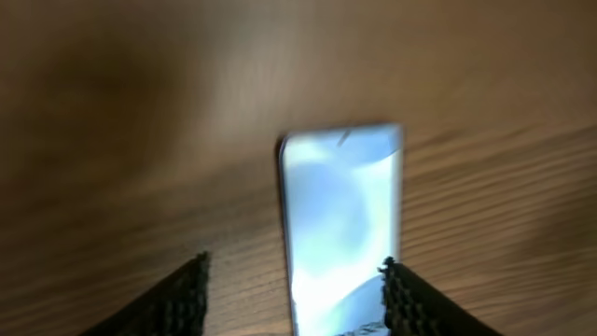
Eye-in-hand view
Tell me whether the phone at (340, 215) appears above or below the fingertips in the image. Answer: above
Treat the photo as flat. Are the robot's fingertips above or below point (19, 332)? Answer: above
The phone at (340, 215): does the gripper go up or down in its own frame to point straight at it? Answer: down
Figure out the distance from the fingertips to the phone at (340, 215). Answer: 9.8 cm
